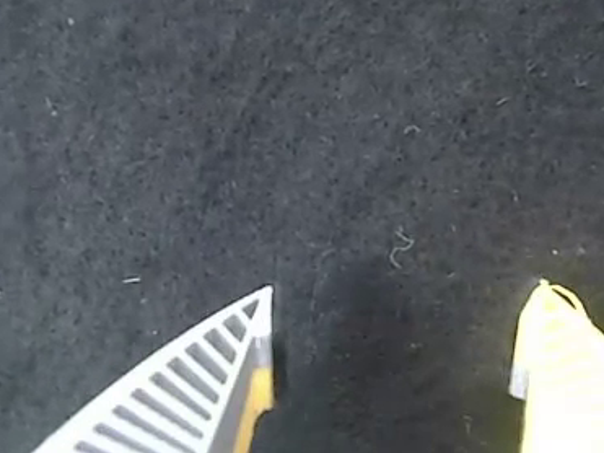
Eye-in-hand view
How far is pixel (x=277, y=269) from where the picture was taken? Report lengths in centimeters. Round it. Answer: 15cm
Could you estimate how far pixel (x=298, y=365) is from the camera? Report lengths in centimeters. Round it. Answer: 15cm
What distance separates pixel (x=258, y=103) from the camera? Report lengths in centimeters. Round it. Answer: 15cm
